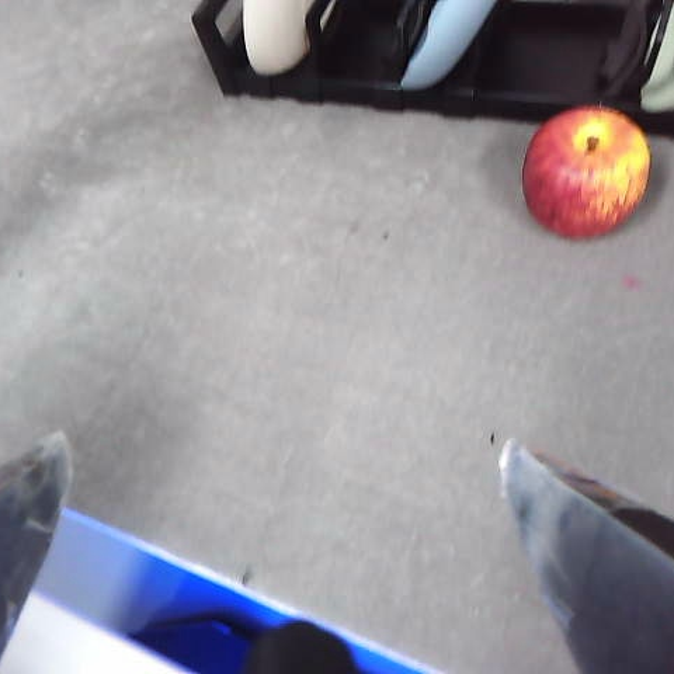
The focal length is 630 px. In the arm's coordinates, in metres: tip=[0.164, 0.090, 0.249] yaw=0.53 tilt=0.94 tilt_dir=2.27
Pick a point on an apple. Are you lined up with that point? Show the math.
Apple: pixel (586, 164)
Going straight down, the gripper lands at: (382, 619)
Error right in the picture ≈ 0.136 m
Error up in the picture ≈ 0.225 m
Picture right, in the arm's axes = (cos(yaw), sin(yaw)) = (cos(0.53), sin(0.53)) = (0.863, 0.506)
Picture up, in the arm's axes = (-sin(yaw), cos(yaw)) = (-0.506, 0.863)
Move = error right × picture right + error up × picture up = 0.136 × (0.863, 0.506) + 0.225 × (-0.506, 0.863) = (0.004, 0.263) m
Target = tip + move = (0.164, 0.090) + (0.004, 0.263) = (0.168, 0.353) m
Distance to move = √(0.004² + 0.263²) = 0.263 m
Lined up (within 0.02 m)? 0.263 ≥ 0.02, so no
